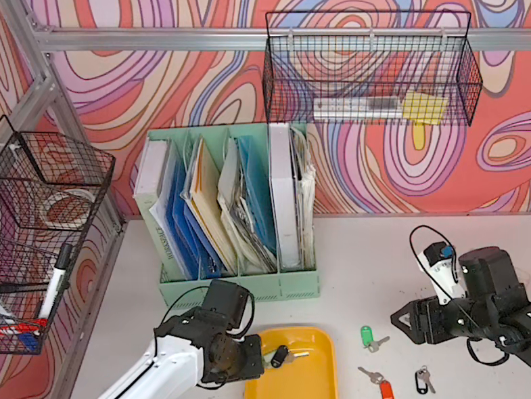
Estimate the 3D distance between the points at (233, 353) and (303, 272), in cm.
37.1
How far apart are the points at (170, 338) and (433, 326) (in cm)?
37.0
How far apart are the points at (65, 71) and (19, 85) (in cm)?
10.1
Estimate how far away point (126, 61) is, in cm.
96.0
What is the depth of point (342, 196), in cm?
123.3
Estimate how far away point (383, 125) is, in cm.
108.7
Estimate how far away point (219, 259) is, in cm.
105.0
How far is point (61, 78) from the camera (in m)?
0.98
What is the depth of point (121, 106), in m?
1.03
